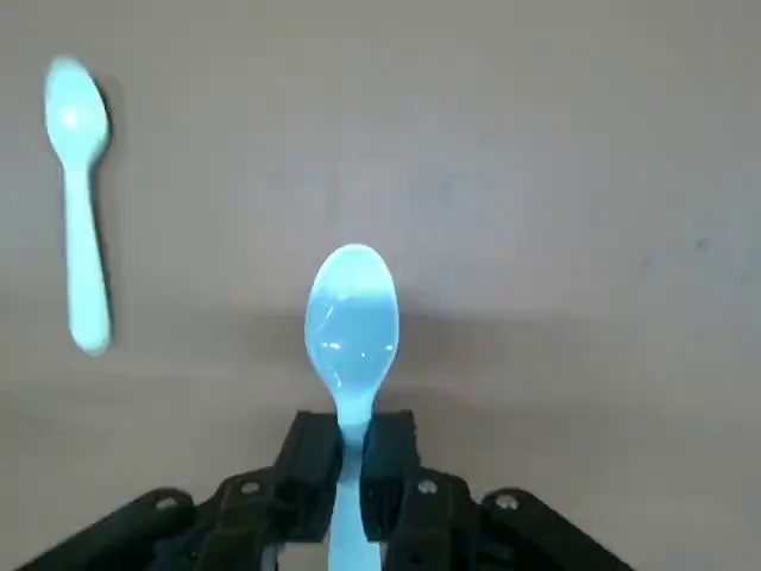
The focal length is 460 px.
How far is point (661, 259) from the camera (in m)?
0.258
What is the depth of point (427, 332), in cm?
26.1
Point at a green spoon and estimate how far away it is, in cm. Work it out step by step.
Position in the image: (82, 202)
Opposite edges: (70, 57), (105, 350)
Apparent span = √((105 - 70)² + (350 - 57)²) = 295 px
Actual span ≈ 16.6 cm
Depth = focal length · actual span / apparent span = 460 · 16.6 / 295 = 25.9 cm
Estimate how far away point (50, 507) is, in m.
0.269
